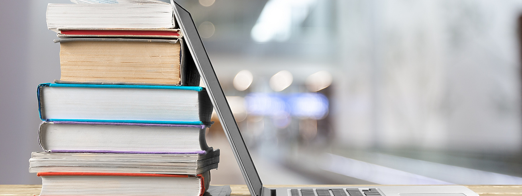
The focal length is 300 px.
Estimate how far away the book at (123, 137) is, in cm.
48.4
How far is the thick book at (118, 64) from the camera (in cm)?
49.8
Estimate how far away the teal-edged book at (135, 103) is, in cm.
48.3
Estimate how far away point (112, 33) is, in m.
0.500
